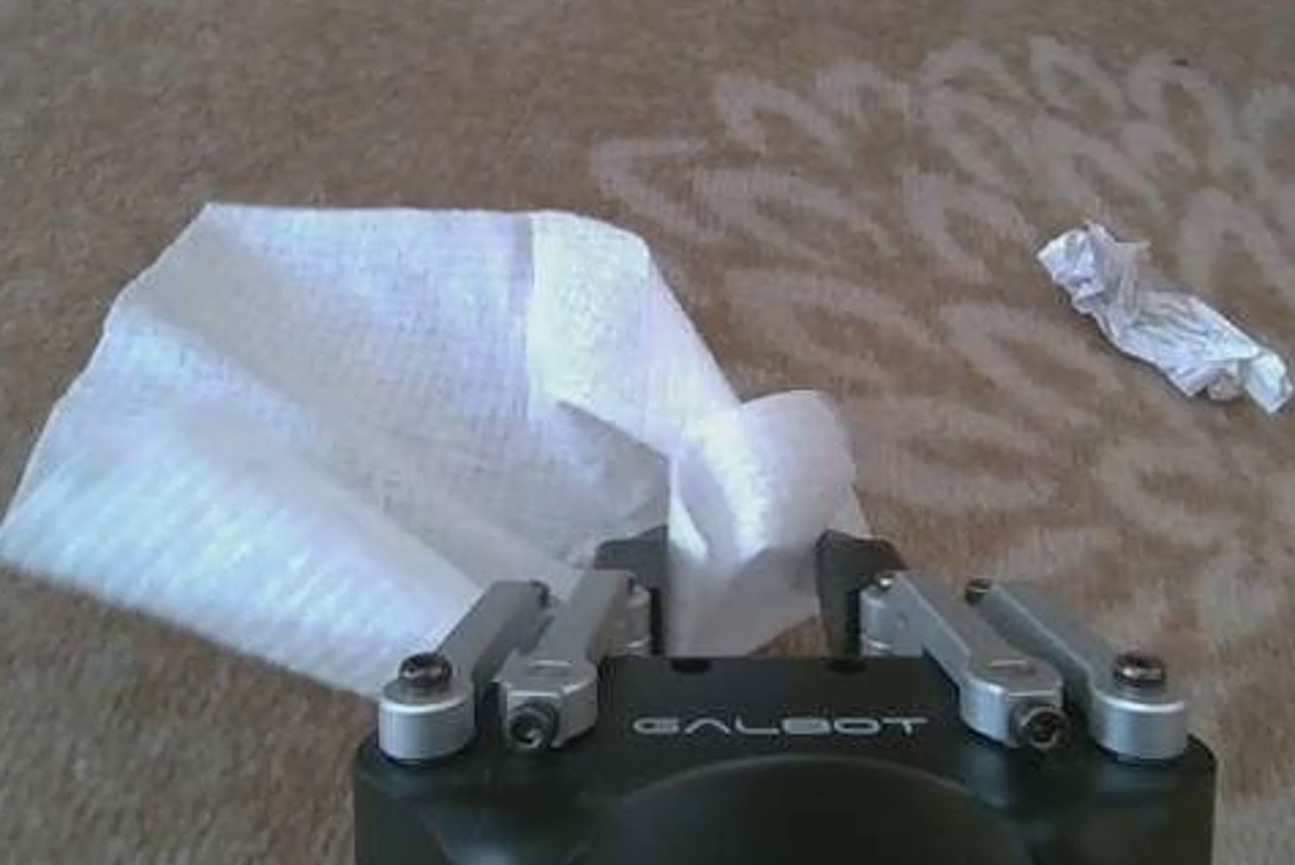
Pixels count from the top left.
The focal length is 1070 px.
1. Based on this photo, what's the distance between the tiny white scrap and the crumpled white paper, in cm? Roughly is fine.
21
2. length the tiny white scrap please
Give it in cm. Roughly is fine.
8
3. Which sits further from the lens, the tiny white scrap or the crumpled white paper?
tiny white scrap
